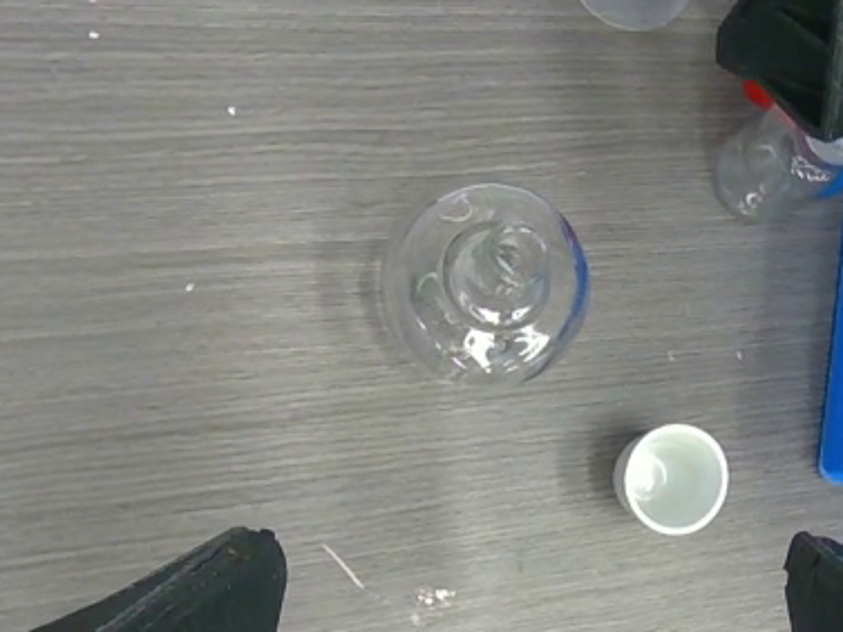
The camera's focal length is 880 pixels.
Question: How far are the pincers' tips from the small white round dish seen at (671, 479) (inches)?
Answer: roughly 9.0 inches

